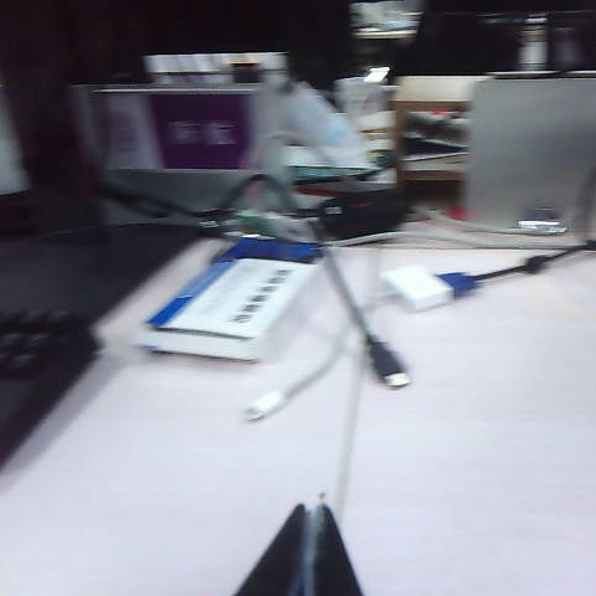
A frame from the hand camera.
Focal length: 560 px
end effector tip to the black keyboard located at x=9, y=374 distance ... 14 inches
the blue-white box located at x=239, y=299 depth along approach from the jaw tips ... 14 inches
the blue-white box located at x=239, y=299 left/right of gripper ... Left
